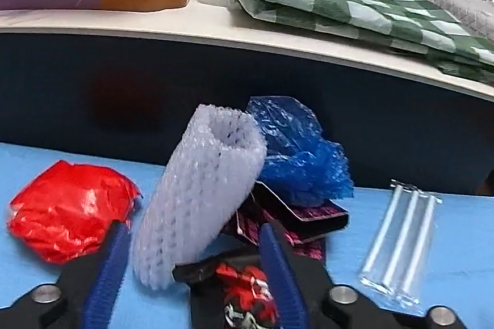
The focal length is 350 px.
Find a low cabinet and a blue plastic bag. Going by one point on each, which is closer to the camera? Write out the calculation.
Low cabinet: at (139, 88), depth ≈ 22.2 cm
Blue plastic bag: at (298, 151), depth ≈ 18.8 cm
Compare the depths: 18.8 < 22.2
Closer: blue plastic bag
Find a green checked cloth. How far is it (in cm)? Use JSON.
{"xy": [355, 9], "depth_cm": 20.4}
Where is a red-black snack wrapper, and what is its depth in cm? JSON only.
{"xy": [247, 309], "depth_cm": 14.6}
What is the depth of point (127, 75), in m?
0.217
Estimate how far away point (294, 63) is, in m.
0.201
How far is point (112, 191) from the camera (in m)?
0.198
